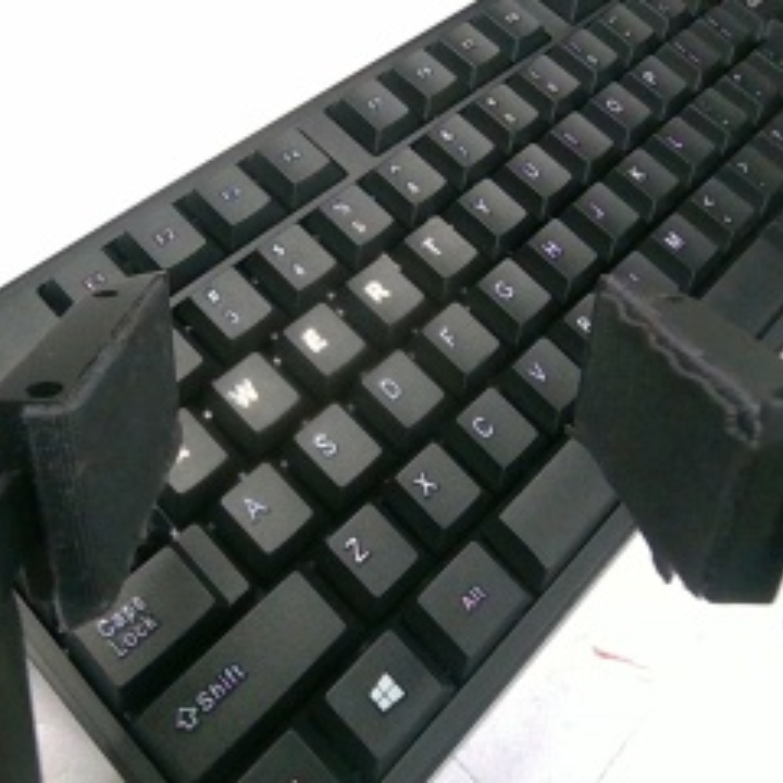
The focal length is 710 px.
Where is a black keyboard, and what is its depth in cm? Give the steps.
Position in the image: (676, 145)
Endpoints: (351, 78), (630, 531)
Apparent size = sqrt((630 - 351)^2 + (531 - 78)^2) = 532 px
Physical size ≈ 13.1 cm
Depth = focal length * physical size / apparent size = 710 * 13.1 / 532 = 17.5 cm
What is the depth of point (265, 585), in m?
0.132
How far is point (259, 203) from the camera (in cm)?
16.1
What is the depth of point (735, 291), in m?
0.173
